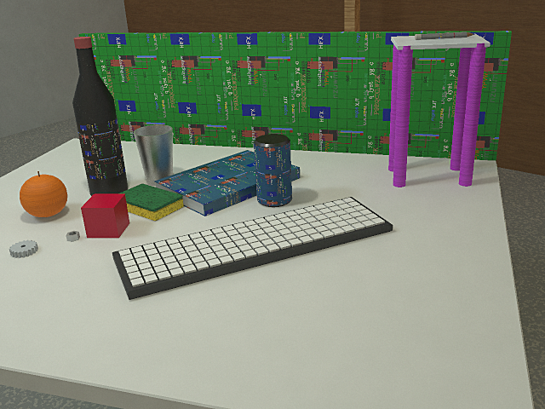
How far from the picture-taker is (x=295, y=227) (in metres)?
0.946

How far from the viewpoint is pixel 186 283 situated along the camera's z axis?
0.828 meters

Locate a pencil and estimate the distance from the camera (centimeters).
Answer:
(442, 36), 104.5 centimeters

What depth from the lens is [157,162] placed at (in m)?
1.155

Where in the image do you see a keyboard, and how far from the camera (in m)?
(243, 245), 0.896 m

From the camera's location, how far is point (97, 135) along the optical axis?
1.084 m

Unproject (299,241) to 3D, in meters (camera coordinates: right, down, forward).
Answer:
(0.042, 0.058, 0.900)

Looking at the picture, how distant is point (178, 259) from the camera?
0.867 meters

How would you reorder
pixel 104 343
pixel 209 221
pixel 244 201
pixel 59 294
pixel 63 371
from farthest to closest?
pixel 244 201 > pixel 209 221 > pixel 59 294 > pixel 104 343 > pixel 63 371

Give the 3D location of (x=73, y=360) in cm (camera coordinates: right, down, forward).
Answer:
(-23.8, 18.6, 69.1)

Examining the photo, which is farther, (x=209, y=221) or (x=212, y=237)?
(x=209, y=221)

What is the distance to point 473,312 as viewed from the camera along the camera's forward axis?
2.431 feet

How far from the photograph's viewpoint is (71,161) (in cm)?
134.4

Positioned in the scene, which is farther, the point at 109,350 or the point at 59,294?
the point at 59,294

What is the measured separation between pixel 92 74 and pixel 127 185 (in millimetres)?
229

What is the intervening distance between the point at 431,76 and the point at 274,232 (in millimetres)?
614

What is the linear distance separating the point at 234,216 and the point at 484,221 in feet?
1.406

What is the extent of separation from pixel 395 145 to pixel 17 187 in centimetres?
78.1

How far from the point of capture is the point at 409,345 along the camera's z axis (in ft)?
2.254
